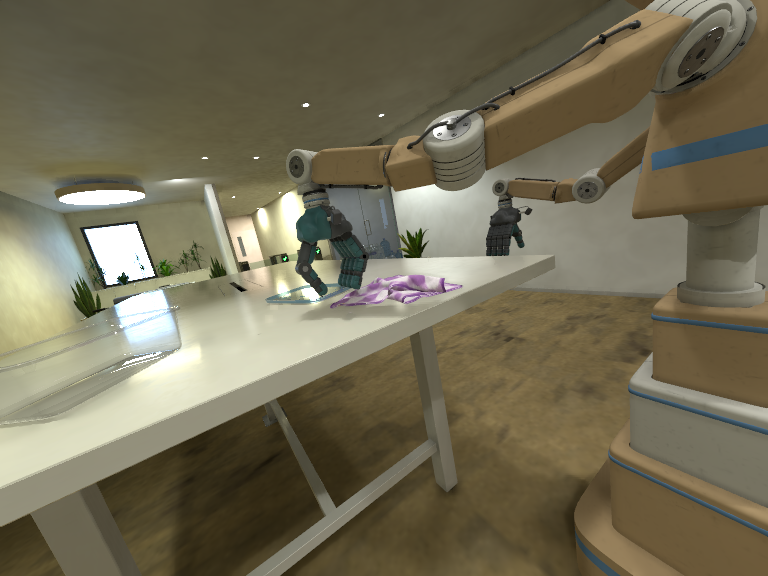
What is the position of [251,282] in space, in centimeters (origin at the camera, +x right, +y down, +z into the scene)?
(-79.3, -3.3, 166.6)

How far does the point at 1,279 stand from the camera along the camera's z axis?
3.438 m

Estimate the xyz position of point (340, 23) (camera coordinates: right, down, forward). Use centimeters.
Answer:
(-32.7, -198.7, 209.1)

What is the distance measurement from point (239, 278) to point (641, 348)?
298.0 cm

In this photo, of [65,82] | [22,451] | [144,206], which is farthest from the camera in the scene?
[144,206]

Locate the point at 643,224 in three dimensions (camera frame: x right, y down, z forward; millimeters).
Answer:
(2485, -608, 2664)

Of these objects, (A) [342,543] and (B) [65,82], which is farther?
(B) [65,82]

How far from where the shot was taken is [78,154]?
131.85 inches

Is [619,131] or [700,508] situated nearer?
[700,508]

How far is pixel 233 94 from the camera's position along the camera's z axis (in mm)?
2736

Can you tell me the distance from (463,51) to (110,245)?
7.902 m

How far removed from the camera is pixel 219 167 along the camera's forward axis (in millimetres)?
4820

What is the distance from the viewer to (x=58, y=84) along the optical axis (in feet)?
7.058

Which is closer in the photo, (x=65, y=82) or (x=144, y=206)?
(x=65, y=82)

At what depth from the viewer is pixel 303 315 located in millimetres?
668

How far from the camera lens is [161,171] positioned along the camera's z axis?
4.466 meters

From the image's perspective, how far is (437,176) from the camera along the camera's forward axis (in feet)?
1.613

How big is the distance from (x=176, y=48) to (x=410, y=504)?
127.40 inches

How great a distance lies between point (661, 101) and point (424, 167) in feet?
1.452

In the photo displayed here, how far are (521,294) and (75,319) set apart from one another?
288.50 inches

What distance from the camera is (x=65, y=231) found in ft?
18.484

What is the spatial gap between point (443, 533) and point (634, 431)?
78.4cm

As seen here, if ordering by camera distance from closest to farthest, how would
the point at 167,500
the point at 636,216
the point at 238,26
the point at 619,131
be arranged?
the point at 636,216 < the point at 167,500 < the point at 238,26 < the point at 619,131
